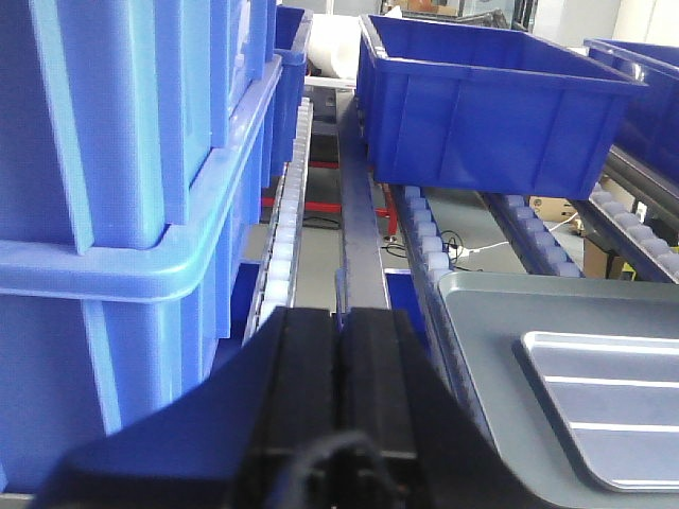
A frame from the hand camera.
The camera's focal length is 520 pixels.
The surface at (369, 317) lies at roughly 4.2 inches from the camera.
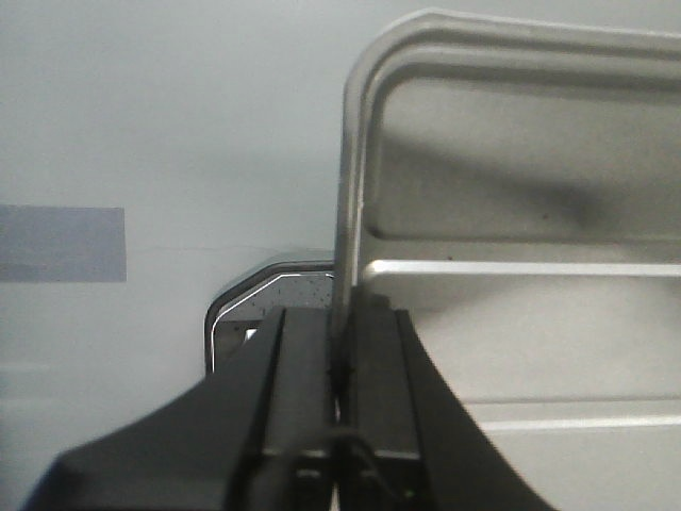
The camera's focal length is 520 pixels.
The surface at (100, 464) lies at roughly 2.6 inches from the camera.
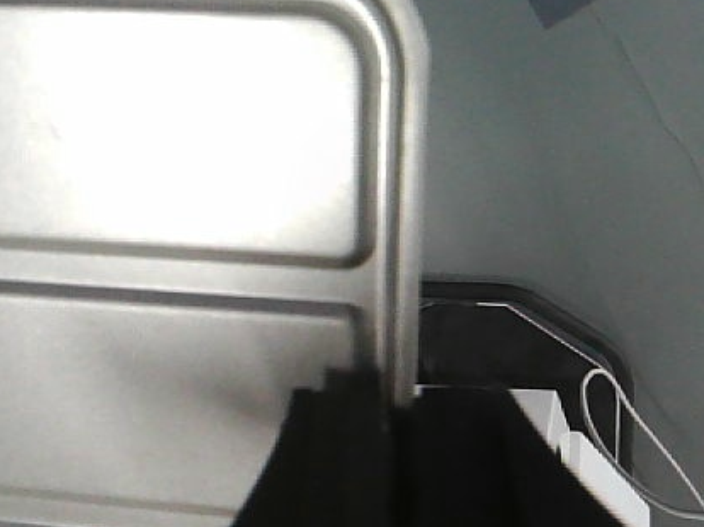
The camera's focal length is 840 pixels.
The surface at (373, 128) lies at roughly 4.6 inches from the camera.
